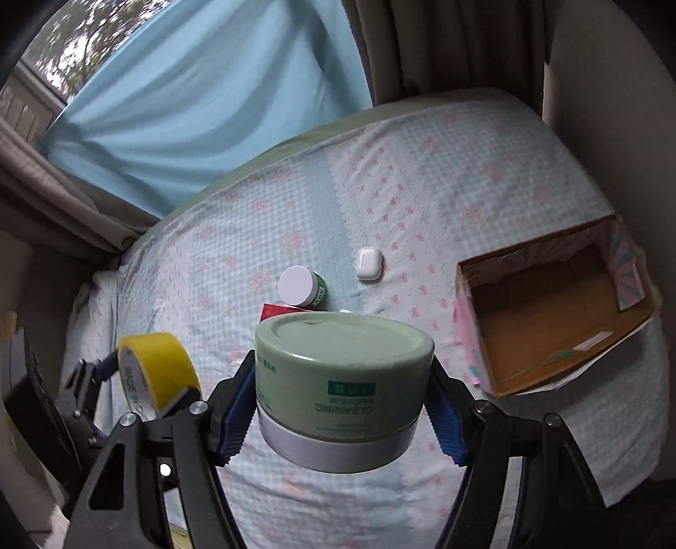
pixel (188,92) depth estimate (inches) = 24.1
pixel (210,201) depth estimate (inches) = 27.0
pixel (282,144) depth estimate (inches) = 27.0
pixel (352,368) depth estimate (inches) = 2.8
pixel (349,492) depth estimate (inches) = 12.3
